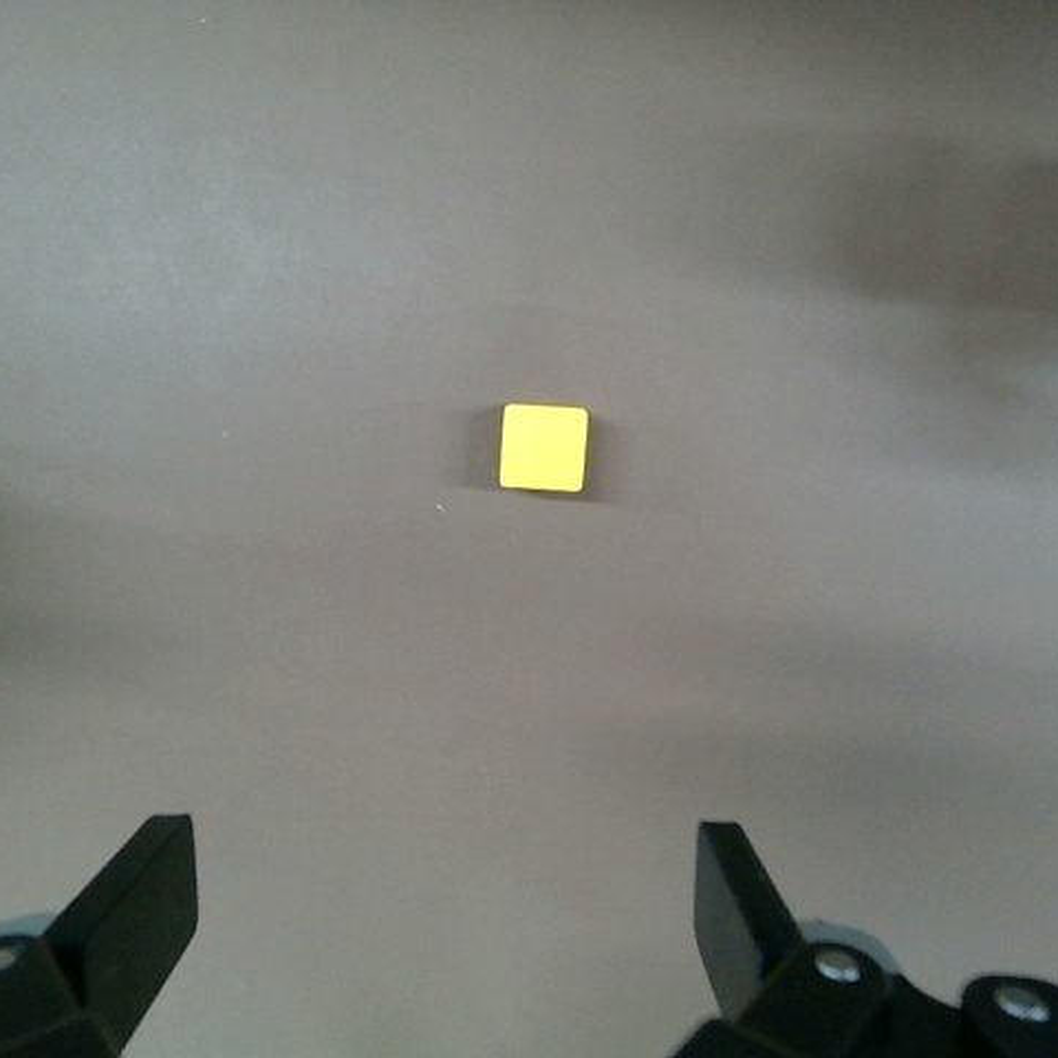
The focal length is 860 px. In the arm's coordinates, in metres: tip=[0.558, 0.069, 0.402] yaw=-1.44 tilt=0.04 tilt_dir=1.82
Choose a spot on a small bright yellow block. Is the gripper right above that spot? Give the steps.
Small bright yellow block: pixel (541, 439)
Going straight down, the gripper lands at: (513, 547)
Error right in the picture ≈ 0.018 m
Error up in the picture ≈ 0.071 m
Picture right, in the arm's axes = (cos(yaw), sin(yaw)) = (cos(-1.44), sin(-1.44)) = (0.130, -0.991)
Picture up, in the arm's axes = (-sin(yaw), cos(yaw)) = (0.991, 0.130)
Move = error right * picture right + error up * picture up = 0.018 * (0.130, -0.991) + 0.071 * (0.991, 0.130) = (0.073, -0.009) m
New position = tip + move = (0.558, 0.069) + (0.073, -0.009) = (0.631, 0.060) m
Length of the move = sqrt(0.073^2 + (-0.009)^2) = 0.074 m
Lined up (within 0.02 m)? 0.074 >= 0.02, so no
